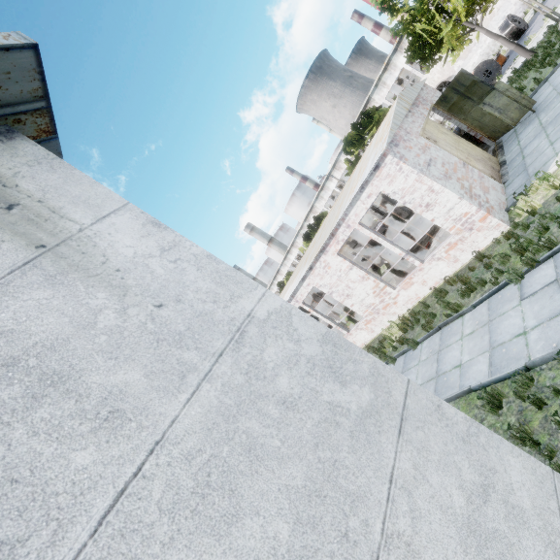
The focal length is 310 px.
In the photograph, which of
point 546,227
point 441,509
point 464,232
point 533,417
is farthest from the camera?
point 464,232

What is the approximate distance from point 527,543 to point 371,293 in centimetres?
1317

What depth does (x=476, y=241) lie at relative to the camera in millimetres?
11169

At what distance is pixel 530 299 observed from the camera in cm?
751

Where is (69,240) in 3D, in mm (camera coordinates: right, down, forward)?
(-1511, -287, 2262)

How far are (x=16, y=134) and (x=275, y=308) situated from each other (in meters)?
2.66

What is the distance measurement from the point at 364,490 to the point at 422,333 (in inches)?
438

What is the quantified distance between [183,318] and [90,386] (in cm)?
66

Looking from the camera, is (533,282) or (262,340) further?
(533,282)

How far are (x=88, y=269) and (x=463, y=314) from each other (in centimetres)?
1068

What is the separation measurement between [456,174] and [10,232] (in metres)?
13.3

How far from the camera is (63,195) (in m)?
2.47

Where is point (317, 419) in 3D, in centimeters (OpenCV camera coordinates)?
(26, 93, 208)

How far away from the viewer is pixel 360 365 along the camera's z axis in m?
2.44

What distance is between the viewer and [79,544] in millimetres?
1405

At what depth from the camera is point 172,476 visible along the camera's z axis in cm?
165

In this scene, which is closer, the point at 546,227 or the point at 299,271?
the point at 546,227

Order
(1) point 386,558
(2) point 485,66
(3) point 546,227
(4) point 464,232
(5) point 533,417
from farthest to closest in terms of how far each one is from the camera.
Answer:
(2) point 485,66
(4) point 464,232
(3) point 546,227
(5) point 533,417
(1) point 386,558

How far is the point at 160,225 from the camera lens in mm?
2615

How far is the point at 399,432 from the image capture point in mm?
2213

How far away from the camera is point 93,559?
4.57ft

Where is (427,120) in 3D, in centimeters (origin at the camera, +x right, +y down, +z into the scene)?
(696, -750, 1439)

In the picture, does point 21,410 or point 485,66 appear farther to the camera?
point 485,66
